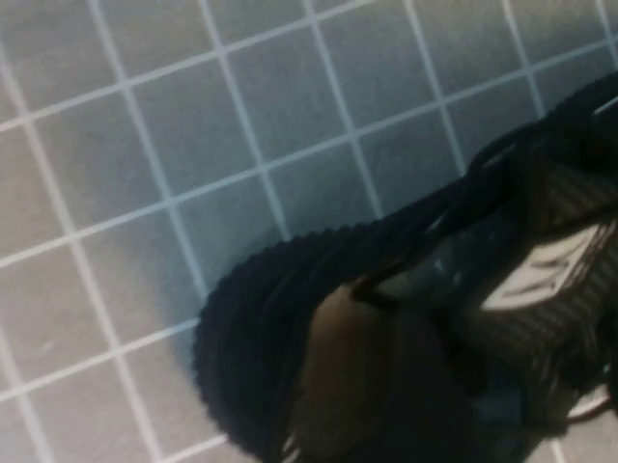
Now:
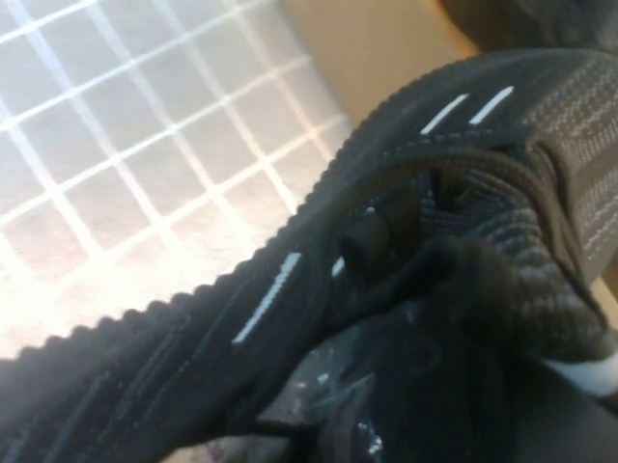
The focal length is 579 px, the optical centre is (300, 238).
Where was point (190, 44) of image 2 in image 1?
out of view
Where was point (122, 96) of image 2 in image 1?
out of view
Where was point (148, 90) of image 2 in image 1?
out of view
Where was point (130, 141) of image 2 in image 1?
out of view
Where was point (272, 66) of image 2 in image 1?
out of view
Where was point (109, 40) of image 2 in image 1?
out of view
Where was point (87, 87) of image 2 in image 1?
out of view
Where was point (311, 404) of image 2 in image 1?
on the gripper
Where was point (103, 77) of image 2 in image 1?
out of view
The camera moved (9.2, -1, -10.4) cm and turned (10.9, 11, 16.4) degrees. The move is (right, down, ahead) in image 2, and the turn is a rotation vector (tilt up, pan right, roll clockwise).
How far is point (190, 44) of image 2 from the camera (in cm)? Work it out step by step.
In image 1: out of view, so can't triangulate
Depth by eye ≈ 38.7 cm
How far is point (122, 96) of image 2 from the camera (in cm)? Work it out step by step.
In image 1: out of view, so can't triangulate
Depth by eye ≈ 36.8 cm
